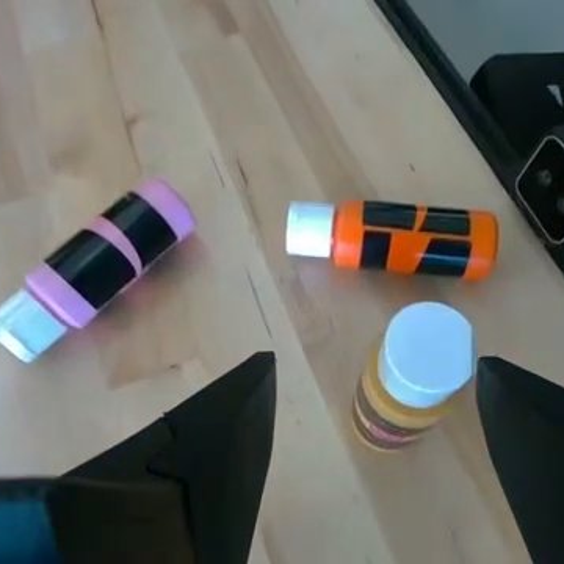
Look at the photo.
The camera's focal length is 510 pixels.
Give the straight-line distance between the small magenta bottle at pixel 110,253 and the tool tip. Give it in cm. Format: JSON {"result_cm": 16.3}
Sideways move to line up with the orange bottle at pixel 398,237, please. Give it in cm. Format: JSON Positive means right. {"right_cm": 2.0}
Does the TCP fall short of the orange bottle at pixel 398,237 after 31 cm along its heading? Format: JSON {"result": false}
